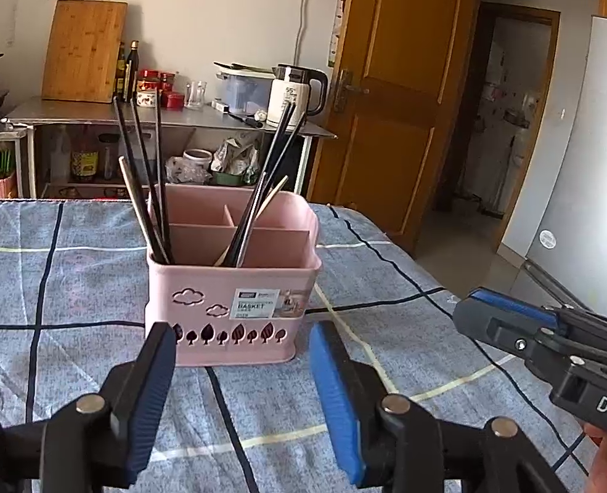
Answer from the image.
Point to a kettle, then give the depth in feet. (296, 91), 4 feet
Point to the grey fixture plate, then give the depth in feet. No grey fixture plate in view.
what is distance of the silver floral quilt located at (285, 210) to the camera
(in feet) Not found.
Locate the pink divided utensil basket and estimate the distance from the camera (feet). (234, 303), 1 foot
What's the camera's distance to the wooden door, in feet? Around 5 feet.
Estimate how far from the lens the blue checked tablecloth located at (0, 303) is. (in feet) Around 1 foot.
